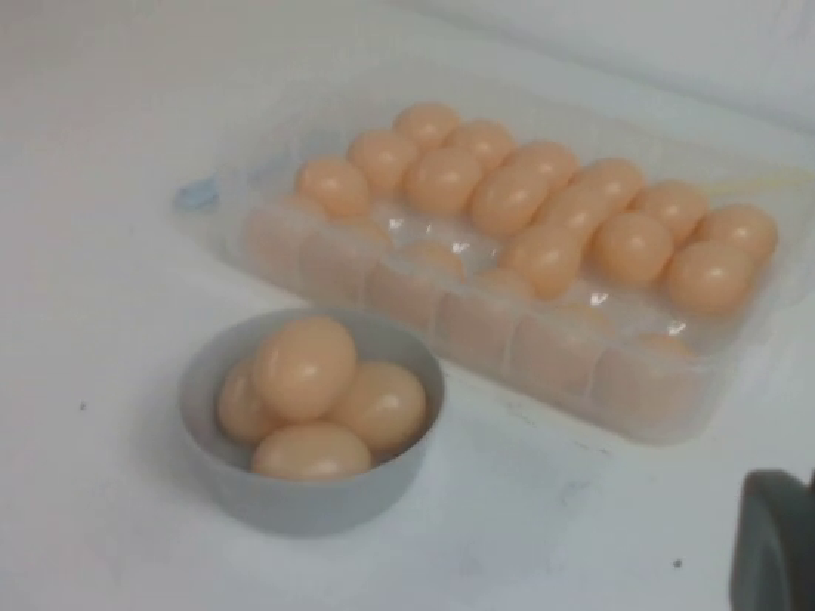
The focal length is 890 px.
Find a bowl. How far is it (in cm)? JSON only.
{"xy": [271, 503], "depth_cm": 37.4}
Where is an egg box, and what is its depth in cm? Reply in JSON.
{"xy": [607, 351], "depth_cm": 41.7}
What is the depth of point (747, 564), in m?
0.11
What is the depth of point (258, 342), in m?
0.44
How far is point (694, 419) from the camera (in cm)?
43.7
